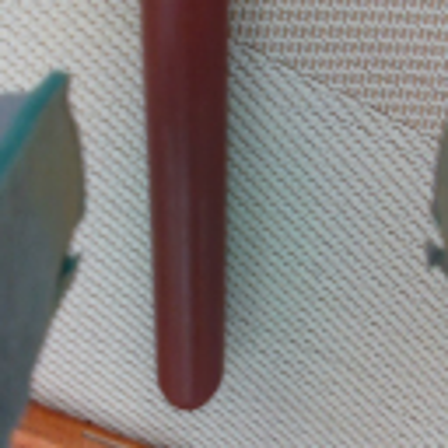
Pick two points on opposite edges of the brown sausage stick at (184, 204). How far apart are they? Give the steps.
True size ≈ 1.8 cm
Edge pixels: (152, 204), (222, 204)
Apparent size = 222 - 152 = 70 px
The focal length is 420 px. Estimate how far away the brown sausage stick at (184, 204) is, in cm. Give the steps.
Distance = focal length * true size / apparent size = 420 * 1.8 / 70 = 10.8 cm
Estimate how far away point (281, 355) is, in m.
0.138
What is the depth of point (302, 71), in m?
0.110
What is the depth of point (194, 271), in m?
0.115
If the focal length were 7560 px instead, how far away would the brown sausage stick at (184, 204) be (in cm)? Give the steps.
Distance = focal length * true size / apparent size = 7560 * 1.8 / 70 = 194.4 cm
